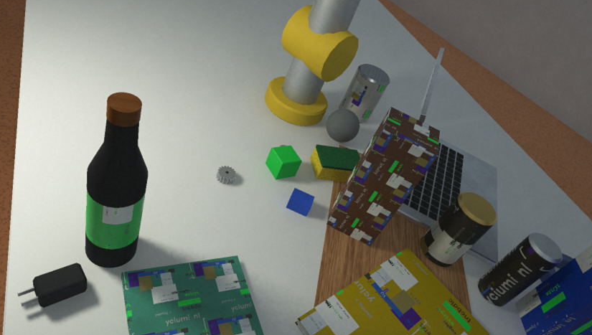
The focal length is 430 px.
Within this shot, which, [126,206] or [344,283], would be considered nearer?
[126,206]

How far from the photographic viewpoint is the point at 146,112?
74.0cm

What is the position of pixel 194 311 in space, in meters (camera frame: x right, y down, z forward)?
(-0.120, 0.171, 0.507)

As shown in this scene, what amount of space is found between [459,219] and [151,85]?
1.919ft

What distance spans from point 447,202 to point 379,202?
0.831 feet

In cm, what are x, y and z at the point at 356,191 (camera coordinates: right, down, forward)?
(8.9, 3.6, 63.3)

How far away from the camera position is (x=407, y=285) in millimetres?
642

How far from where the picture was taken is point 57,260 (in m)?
0.506

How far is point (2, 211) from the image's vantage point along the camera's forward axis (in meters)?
1.224

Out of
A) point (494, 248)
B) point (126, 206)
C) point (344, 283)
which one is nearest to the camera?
point (126, 206)

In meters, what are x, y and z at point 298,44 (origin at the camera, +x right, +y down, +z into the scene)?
(0.005, -0.223, 0.779)

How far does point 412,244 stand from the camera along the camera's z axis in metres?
0.726

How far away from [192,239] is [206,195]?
0.085 meters

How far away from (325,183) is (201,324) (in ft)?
1.135

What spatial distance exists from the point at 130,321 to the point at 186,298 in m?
0.068

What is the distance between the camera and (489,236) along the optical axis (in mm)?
792

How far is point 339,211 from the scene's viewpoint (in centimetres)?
66.5

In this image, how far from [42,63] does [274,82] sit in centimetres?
42.0

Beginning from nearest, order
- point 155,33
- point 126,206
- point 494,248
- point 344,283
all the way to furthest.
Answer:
point 126,206 → point 344,283 → point 494,248 → point 155,33

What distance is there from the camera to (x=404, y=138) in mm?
563

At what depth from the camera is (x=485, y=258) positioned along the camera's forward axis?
749 millimetres

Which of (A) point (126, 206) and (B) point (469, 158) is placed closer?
(A) point (126, 206)

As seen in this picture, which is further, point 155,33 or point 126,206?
point 155,33
